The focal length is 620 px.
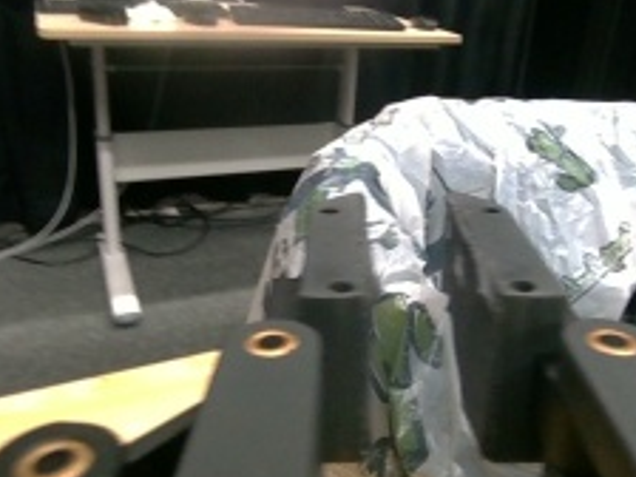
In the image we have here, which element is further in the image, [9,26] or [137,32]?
[9,26]

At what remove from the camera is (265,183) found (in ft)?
7.16

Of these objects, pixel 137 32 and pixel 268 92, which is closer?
pixel 137 32

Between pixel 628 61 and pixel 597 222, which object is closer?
pixel 597 222

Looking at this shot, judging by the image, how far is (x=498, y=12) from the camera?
2.24m

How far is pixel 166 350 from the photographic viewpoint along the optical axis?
147.7 centimetres

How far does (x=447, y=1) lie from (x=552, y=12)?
845mm

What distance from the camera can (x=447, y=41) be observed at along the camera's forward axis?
1531 millimetres

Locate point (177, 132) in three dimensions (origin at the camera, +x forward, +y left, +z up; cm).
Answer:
(178.7, 40.5, 31.0)

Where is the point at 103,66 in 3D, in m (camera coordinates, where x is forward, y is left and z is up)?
(1.578, 0.547, 0.441)

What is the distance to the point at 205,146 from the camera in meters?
1.82

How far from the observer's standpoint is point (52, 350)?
4.766ft

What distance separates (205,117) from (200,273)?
0.50 meters

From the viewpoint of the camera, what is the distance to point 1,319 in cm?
154.9

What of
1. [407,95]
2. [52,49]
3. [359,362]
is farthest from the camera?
[407,95]

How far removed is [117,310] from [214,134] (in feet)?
1.93

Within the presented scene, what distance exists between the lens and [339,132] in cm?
193.5

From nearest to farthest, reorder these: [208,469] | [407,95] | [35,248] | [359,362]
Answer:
[208,469]
[359,362]
[35,248]
[407,95]

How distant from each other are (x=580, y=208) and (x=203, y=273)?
163.9cm

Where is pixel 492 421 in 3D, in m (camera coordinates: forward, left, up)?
(0.082, -0.023, -0.024)

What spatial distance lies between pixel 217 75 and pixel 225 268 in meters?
0.59

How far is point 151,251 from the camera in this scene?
188.3 cm

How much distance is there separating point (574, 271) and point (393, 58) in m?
2.04
